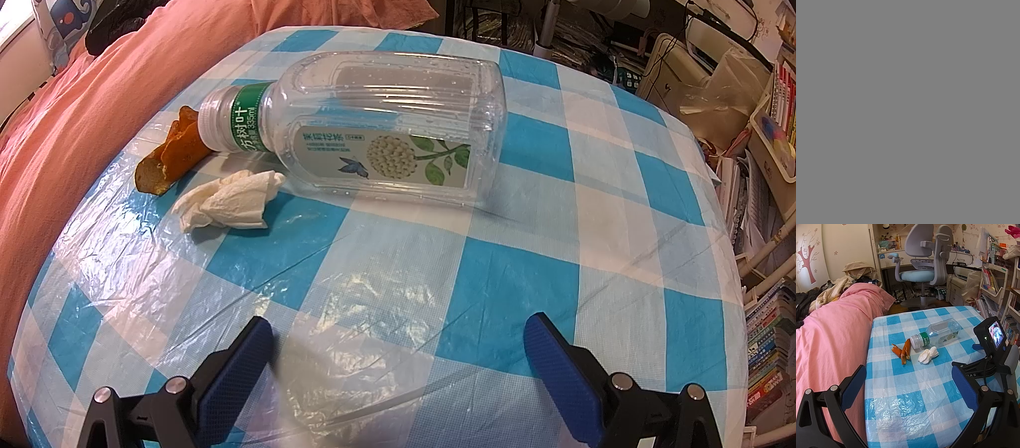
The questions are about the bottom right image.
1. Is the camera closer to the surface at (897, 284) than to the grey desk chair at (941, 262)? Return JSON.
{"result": false}
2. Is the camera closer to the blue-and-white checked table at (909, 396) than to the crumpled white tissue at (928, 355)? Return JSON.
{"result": true}
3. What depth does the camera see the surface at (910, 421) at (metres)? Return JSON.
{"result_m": 0.165}
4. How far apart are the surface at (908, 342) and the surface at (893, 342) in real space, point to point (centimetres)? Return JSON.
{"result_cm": 5.8}
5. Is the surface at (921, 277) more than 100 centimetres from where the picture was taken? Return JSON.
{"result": false}
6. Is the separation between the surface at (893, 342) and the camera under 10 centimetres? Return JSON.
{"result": false}
